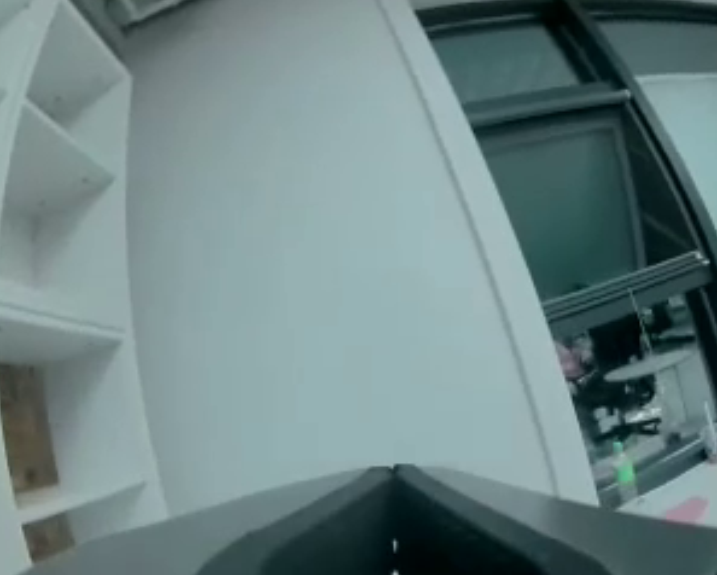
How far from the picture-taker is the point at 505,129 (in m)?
1.293

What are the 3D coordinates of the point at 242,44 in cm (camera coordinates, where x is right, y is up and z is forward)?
(-42.2, 85.6, 114.0)

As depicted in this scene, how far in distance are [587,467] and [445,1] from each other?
194.7 centimetres

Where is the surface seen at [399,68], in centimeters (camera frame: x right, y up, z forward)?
(11.8, 68.8, 104.2)

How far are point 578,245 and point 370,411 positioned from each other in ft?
3.462

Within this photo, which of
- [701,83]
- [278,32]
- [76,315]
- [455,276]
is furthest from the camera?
[701,83]

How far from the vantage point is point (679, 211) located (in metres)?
1.093

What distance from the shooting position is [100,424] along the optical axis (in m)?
0.547

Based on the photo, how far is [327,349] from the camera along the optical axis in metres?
0.856

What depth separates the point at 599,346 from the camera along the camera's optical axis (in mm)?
1218

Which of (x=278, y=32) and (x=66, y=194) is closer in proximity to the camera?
(x=66, y=194)

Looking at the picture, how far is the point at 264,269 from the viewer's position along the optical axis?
0.922m

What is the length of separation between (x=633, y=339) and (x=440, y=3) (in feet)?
5.727

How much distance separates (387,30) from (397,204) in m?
0.678

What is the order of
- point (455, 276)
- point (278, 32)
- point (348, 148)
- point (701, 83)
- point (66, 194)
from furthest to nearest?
point (701, 83)
point (278, 32)
point (348, 148)
point (455, 276)
point (66, 194)

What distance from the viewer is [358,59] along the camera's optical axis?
41.98 inches

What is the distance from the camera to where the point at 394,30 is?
108.4 centimetres

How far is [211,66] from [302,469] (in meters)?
1.296

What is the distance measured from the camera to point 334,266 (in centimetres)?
90.4

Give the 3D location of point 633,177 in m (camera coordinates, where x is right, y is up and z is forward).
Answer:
(1.175, 0.488, 1.284)

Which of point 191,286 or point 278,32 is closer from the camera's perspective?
point 191,286

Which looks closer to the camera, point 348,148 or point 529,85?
point 348,148

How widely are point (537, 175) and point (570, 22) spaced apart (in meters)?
0.924
